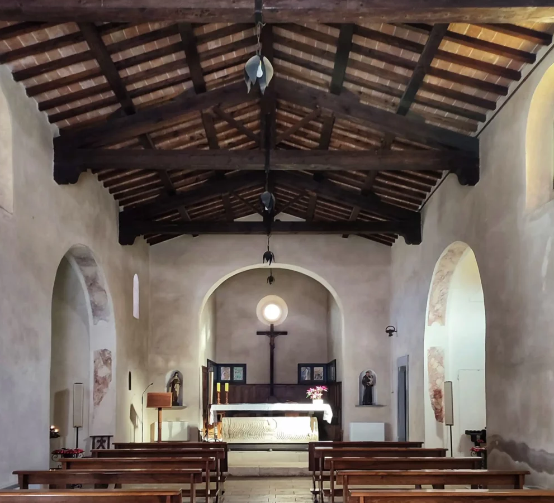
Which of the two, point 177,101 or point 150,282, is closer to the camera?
point 177,101

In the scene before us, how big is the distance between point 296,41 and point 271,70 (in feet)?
9.47

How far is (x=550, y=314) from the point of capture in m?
6.29

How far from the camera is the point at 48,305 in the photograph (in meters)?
8.20

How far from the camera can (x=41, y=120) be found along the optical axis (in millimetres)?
8086

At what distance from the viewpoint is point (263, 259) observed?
47.5 ft

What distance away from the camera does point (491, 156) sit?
319 inches

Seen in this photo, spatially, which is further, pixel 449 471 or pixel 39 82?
pixel 39 82

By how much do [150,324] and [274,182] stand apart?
4373mm

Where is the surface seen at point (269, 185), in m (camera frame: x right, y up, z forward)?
(-0.13, 1.22, 12.94)

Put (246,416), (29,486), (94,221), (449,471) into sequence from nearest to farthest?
(449,471)
(29,486)
(94,221)
(246,416)

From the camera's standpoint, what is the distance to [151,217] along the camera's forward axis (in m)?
12.8

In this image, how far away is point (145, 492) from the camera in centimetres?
512

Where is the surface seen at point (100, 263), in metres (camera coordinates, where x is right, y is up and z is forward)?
(-2.74, -0.19, 10.86)

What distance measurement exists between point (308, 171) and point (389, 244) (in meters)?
3.51

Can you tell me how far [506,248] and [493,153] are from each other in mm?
1186

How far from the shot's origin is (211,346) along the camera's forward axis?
18651 mm

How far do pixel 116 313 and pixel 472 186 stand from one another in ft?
20.3

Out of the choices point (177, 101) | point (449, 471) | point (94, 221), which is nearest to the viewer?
point (449, 471)

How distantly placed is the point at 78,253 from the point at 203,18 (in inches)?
239

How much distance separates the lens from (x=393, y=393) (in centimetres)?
1430

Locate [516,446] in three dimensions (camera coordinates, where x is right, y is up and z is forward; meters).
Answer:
(2.45, -2.00, 7.14)

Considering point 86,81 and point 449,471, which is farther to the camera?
point 86,81
